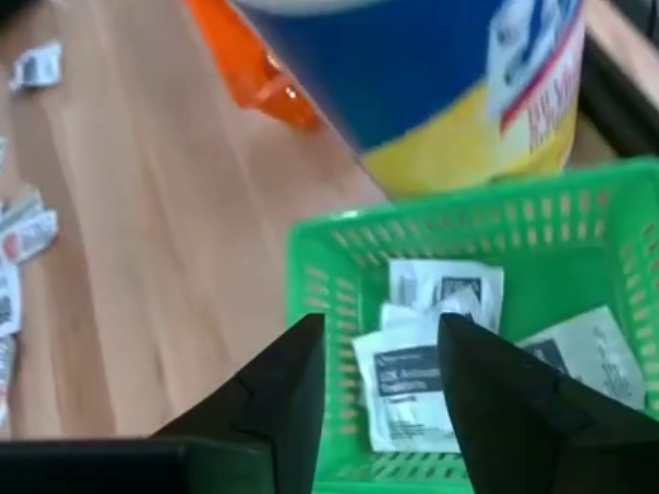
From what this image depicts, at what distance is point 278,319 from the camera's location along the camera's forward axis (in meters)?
0.275

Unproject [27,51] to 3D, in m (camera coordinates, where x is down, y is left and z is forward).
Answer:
(-0.187, 0.289, 0.465)

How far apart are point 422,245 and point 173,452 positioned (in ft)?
0.667

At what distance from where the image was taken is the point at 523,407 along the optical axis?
65 mm

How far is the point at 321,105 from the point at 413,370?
0.124 m

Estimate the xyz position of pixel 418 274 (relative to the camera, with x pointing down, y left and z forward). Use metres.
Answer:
(0.013, -0.043, 0.235)

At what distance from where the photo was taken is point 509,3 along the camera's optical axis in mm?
116

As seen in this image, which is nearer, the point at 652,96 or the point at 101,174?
the point at 652,96

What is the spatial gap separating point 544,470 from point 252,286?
0.785 ft

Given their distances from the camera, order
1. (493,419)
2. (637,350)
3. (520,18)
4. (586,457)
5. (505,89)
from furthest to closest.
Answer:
(637,350)
(505,89)
(520,18)
(493,419)
(586,457)

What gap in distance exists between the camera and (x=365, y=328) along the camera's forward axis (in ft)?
0.817

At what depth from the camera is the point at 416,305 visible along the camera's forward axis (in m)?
0.227

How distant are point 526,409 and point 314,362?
35 mm

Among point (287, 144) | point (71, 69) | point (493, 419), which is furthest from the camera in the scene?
point (71, 69)

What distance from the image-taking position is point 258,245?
0.970ft

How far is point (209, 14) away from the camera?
30.1 cm

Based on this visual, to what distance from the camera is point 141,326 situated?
1.026 feet

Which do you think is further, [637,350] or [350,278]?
[350,278]

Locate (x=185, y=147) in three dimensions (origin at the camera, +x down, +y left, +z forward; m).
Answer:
(-0.070, 0.102, 0.345)

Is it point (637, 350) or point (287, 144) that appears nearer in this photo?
point (637, 350)

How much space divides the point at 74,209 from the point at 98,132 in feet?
0.214

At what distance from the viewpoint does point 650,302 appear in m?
0.183

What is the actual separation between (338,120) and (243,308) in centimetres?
15.3
